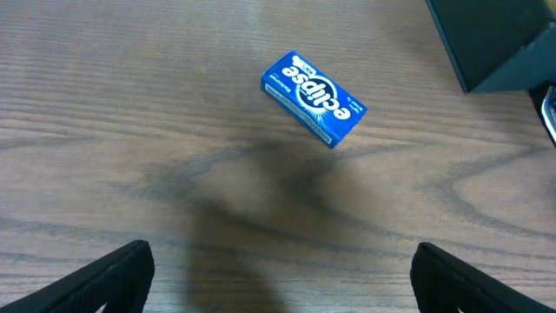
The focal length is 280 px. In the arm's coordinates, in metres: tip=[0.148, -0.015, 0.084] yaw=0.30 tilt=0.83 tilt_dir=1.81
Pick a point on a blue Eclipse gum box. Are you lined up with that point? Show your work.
Blue Eclipse gum box: at (309, 96)
Spot straight below the gripper: (267, 262)
Error right in the image ≈ 0.027 m
Error up in the image ≈ 0.115 m
Image right, in the arm's axes = (cos(yaw), sin(yaw)) = (cos(0.30), sin(0.30)) = (0.955, 0.296)
Image up, in the arm's axes = (-sin(yaw), cos(yaw)) = (-0.296, 0.955)
Move = error right * image right + error up * image up = 0.027 * (0.955, 0.296) + 0.115 * (-0.296, 0.955) = (-0.008, 0.118) m
New position = tip + move = (0.148, -0.015) + (-0.008, 0.118) = (0.140, 0.103) m
Distance to move = sqrt((-0.008)^2 + 0.118^2) = 0.118 m
Lined up (within 0.02 m)? 0.118 >= 0.02, so no
